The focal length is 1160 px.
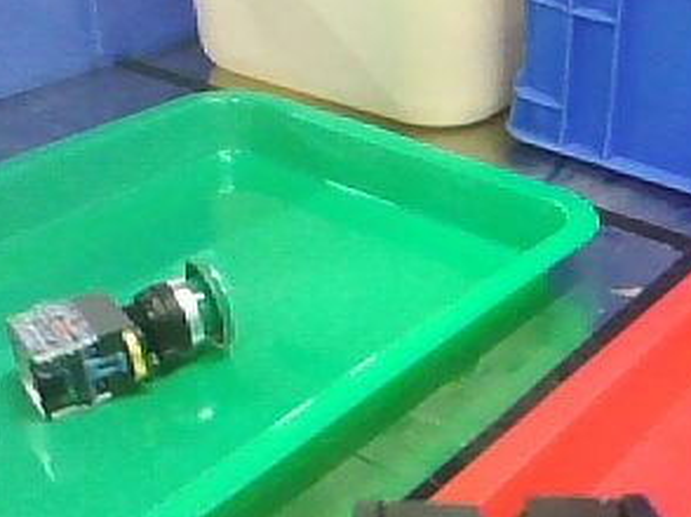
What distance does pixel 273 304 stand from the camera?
0.51m

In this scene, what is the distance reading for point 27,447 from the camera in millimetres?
435

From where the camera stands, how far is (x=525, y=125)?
25.51 inches

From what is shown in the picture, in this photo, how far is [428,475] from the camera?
40.9 centimetres

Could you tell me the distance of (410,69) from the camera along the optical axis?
662 mm

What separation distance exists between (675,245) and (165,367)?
248mm

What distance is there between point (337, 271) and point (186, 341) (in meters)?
0.10

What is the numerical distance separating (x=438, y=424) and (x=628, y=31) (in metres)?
0.26

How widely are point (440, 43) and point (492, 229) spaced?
0.475 ft

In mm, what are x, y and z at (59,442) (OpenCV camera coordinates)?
(-101, 67, 435)

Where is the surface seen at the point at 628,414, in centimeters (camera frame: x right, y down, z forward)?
(10.2, 5.7, 40.9)

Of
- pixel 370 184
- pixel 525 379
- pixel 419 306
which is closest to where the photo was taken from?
pixel 525 379

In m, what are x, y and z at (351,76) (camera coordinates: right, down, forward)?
(0.004, -0.107, 0.690)

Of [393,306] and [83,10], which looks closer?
[393,306]

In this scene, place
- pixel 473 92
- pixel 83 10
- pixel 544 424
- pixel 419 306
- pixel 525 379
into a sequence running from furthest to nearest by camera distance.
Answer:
1. pixel 83 10
2. pixel 473 92
3. pixel 419 306
4. pixel 525 379
5. pixel 544 424

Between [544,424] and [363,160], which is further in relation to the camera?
[363,160]

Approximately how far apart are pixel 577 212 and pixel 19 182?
26.4cm

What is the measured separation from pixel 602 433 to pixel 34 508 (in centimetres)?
19.4

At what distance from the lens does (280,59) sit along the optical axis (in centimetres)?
72.3

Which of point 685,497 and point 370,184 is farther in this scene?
point 370,184

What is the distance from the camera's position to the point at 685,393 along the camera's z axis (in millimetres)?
436

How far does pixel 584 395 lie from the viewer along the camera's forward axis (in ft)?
1.30

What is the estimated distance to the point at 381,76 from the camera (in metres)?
0.68
